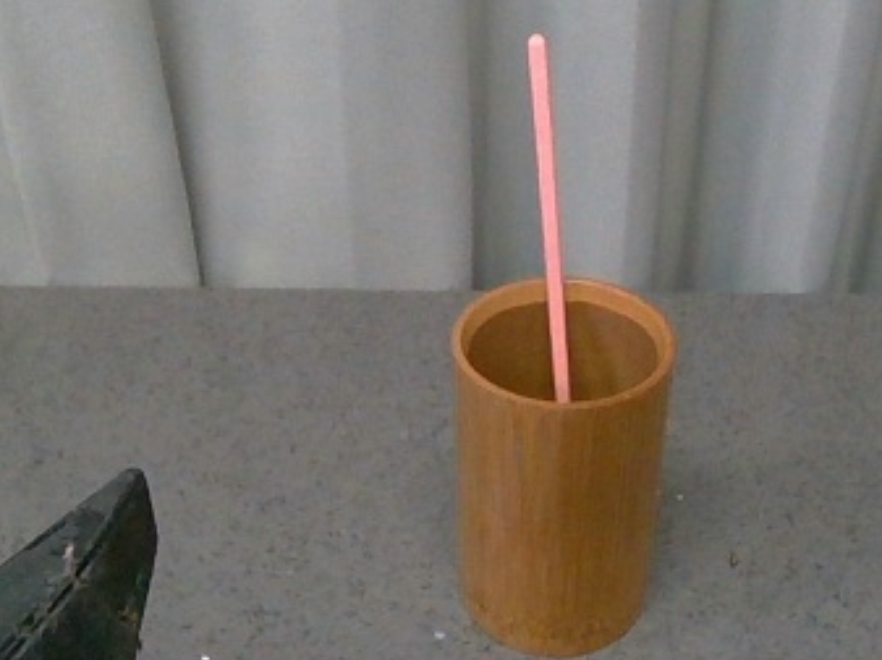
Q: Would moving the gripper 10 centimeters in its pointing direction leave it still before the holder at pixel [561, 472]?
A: Yes.
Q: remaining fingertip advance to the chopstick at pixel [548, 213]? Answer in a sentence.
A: The forward distance from the fingertips along the approach axis to the chopstick at pixel [548, 213] is 0.289 meters.
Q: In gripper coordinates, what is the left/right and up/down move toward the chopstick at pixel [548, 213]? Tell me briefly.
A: Move 0.020 meters to the right and 0.118 meters down.
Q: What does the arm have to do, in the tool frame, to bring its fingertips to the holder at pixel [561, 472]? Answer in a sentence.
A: It's 0.021 meters to the right, 0.175 meters down and 0.202 meters forward.
